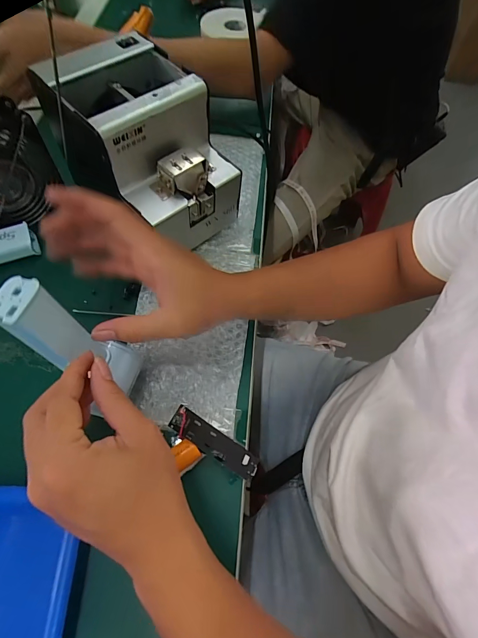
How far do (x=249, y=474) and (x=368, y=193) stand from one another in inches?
33.30

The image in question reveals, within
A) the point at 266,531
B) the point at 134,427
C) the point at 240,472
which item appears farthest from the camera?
the point at 266,531

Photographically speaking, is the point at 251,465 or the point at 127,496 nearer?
the point at 127,496

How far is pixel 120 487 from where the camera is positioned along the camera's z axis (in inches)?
7.53

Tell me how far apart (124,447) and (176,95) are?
1.040 ft

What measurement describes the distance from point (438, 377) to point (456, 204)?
0.157 m

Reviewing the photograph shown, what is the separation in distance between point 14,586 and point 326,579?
33.5 centimetres

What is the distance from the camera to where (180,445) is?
0.300 m

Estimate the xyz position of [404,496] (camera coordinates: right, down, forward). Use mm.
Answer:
(124, 133, 256)

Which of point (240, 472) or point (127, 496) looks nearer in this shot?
point (127, 496)

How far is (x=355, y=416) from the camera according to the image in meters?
0.335

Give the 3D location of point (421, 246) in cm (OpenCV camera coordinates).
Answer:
(17.3, -6.9, 32.4)

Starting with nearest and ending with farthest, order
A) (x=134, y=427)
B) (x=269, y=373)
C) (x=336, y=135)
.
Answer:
1. (x=134, y=427)
2. (x=269, y=373)
3. (x=336, y=135)

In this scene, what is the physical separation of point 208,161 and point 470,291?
290 mm

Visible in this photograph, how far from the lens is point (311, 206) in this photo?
80.9 cm

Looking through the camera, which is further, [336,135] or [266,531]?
[336,135]

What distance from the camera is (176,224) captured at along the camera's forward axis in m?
0.376

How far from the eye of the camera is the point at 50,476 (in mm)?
182

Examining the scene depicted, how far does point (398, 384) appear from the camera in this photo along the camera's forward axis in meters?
0.306

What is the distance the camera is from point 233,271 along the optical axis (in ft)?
1.350

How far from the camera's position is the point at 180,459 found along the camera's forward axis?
0.296m

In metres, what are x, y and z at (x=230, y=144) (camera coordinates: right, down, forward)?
(-0.013, -0.267, 0.521)

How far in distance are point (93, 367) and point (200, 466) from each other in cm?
14.3
